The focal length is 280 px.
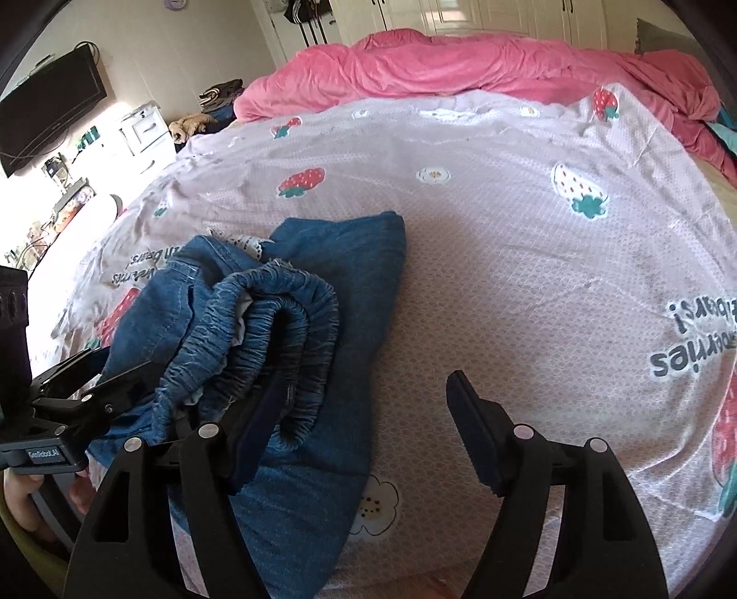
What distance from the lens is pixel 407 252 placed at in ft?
0.66

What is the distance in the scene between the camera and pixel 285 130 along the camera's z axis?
0.45 meters

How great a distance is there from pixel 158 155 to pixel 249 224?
1481 millimetres

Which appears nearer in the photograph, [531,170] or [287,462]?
[287,462]

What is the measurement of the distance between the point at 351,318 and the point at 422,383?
0.05 metres

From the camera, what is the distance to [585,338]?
0.13m

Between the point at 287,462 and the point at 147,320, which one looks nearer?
the point at 287,462

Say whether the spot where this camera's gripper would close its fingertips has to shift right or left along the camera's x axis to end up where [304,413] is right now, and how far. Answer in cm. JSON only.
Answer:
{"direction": "left", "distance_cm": 3.0}

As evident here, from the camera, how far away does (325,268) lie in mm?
180

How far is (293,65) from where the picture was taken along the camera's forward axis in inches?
19.90

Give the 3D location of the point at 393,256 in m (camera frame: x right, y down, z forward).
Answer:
(0.017, -0.030, 0.178)

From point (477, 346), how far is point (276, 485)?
0.414ft

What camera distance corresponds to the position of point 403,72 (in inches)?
18.93

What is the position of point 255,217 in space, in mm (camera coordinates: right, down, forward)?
(-119, -92, 278)

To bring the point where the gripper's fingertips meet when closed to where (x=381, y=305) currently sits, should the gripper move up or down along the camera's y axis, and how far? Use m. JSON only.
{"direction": "up", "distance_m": 0.035}

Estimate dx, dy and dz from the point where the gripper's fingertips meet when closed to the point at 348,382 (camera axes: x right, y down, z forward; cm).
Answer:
(-0.9, 0.1, 0.4)

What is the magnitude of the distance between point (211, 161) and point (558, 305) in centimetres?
63.9

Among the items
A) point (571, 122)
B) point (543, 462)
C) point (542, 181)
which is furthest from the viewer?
point (571, 122)

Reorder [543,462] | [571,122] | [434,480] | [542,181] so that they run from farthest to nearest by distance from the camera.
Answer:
[571,122]
[542,181]
[434,480]
[543,462]

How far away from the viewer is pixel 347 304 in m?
0.16

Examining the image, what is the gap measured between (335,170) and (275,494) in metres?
0.32

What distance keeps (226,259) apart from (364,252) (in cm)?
9.4

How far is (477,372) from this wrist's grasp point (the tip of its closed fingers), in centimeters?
5.8

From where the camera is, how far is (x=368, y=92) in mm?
527

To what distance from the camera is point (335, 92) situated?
543mm

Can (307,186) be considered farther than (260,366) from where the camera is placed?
Yes

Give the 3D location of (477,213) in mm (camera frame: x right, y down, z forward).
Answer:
(91, -73, 209)
